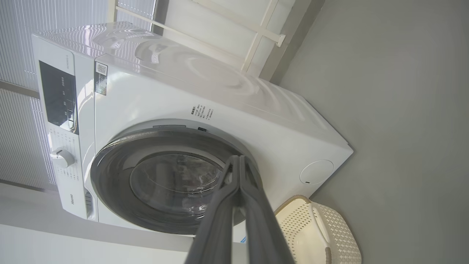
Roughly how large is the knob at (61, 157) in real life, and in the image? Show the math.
True span ~ 5.3 cm
Opposite edges: (56, 149), (67, 166)
Span in pixels = sqrt((67 - 56)**2 + (166 - 149)**2) = 20 px
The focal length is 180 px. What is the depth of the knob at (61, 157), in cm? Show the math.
Depth = focal length * true span / span in pixels = 180 * 5.3 / 20 = 47.7 cm
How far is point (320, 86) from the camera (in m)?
0.74
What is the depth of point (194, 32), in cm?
100.6
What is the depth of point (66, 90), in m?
0.36
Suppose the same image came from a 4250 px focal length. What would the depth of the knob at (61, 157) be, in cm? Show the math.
Depth = focal length * true span / span in pixels = 4250 * 5.3 / 20 = 1126.2 cm
